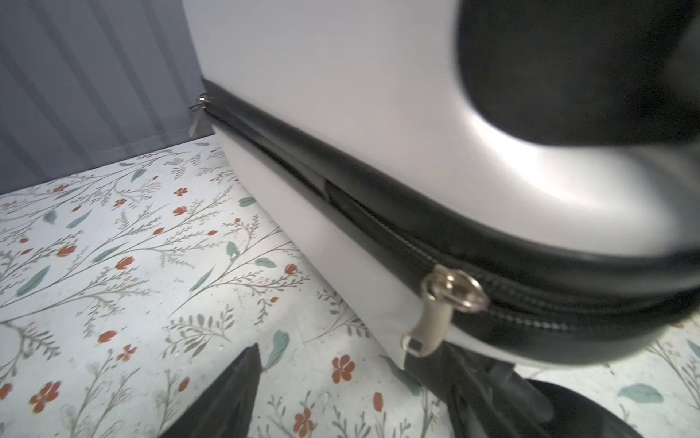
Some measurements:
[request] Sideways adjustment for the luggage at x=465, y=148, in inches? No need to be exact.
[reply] 1 in to the right
